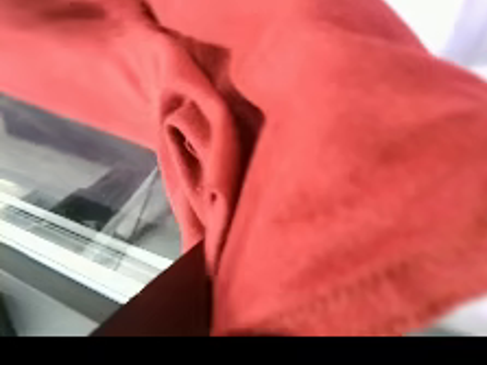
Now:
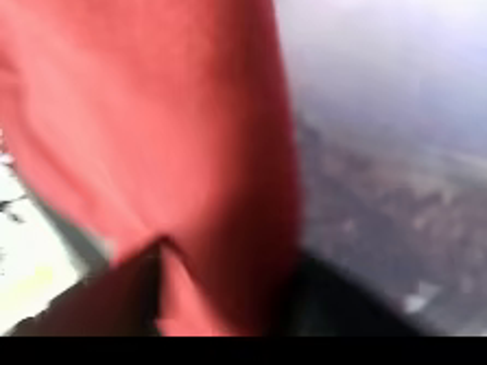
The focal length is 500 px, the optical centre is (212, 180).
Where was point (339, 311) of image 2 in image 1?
on the gripper
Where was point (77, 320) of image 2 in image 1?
on the gripper
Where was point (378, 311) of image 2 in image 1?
on the gripper
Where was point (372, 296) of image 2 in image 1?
on the gripper
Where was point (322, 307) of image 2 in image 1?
on the gripper
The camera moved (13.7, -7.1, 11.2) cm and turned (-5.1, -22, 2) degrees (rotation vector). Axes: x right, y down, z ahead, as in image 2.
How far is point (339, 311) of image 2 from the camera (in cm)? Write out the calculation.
Same point in image 1: it moves with the camera, so can't triangulate
Depth ≈ 10.9 cm
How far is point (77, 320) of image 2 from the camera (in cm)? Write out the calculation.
Same point in image 1: it moves with the camera, so can't triangulate
Depth ≈ 10.3 cm
